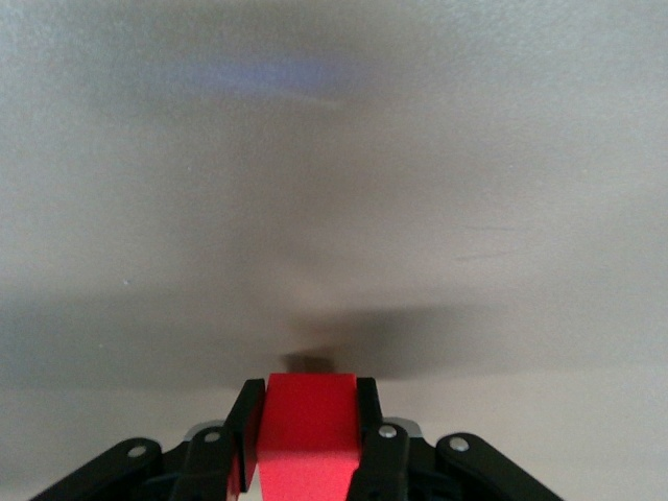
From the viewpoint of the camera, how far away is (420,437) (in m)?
0.122

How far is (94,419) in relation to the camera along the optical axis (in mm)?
188

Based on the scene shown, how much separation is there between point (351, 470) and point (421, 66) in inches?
4.99

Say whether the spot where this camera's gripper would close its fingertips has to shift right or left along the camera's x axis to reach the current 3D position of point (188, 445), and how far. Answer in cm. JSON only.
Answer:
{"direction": "left", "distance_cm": 3.3}

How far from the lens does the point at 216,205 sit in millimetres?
132

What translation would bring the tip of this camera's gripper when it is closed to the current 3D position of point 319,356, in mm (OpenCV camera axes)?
(4, -17, 1)

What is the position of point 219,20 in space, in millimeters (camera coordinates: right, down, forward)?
(-31, -61, 106)

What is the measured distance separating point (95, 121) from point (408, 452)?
131 millimetres

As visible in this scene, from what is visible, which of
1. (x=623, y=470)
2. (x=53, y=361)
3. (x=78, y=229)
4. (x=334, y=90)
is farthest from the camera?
(x=623, y=470)

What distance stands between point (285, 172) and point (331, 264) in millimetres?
36

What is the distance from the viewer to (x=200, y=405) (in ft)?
0.595

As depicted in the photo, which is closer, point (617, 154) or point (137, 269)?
point (617, 154)

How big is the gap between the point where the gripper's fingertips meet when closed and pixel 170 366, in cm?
6.0

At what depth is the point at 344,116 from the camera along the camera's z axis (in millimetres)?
117

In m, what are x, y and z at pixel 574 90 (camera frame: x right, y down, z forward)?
(0.067, -0.046, 0.112)

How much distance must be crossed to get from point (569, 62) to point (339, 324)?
0.111m

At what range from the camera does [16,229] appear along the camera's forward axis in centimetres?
13.8

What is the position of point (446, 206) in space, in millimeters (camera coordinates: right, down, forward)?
(36, -15, 131)

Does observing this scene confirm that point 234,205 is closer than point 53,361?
Yes

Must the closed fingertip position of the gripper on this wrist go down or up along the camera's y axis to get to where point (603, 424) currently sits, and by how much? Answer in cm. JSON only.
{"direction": "down", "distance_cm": 1.9}

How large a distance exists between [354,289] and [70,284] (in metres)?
0.106

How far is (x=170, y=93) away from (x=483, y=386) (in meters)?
0.161

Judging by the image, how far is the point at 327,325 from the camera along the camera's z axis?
15.7 cm

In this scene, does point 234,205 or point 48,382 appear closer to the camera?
point 234,205

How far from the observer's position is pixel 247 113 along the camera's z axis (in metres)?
0.118

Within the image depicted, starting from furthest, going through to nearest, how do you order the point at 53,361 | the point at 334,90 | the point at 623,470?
the point at 623,470 > the point at 53,361 > the point at 334,90

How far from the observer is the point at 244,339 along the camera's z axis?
6.35 inches
